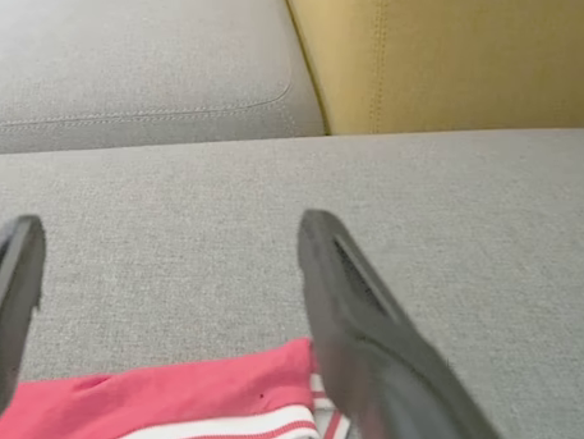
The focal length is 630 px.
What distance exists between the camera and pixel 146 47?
71.0 cm

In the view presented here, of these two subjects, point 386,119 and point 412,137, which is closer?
point 412,137

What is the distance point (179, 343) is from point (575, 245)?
222mm

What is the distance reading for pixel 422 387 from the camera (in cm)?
7.9

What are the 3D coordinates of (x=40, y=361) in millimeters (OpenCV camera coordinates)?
(-119, 68, 287)

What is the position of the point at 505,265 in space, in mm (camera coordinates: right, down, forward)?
(109, 23, 359)

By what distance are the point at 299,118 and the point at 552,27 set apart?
0.798 feet

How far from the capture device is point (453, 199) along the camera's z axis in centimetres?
41.6

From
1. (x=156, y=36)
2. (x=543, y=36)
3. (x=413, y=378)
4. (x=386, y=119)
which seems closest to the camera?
(x=413, y=378)

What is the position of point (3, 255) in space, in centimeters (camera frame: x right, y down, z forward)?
(-4.5, 0.6, 9.3)

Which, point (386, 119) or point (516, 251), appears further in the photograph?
point (386, 119)

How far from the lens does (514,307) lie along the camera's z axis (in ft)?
1.089

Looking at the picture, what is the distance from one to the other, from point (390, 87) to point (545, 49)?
0.419 feet

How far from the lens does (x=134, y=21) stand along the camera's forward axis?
780 millimetres

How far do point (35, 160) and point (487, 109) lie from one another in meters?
0.401

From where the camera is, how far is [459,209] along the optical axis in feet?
1.328

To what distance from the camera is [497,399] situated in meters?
0.286

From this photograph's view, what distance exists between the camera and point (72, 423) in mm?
241

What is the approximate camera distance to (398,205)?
1.329 feet

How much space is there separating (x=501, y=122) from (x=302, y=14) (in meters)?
0.366

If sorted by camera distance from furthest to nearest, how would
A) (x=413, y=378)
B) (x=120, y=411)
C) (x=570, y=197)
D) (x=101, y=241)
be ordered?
(x=570, y=197) → (x=101, y=241) → (x=120, y=411) → (x=413, y=378)

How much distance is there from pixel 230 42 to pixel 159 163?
0.332m
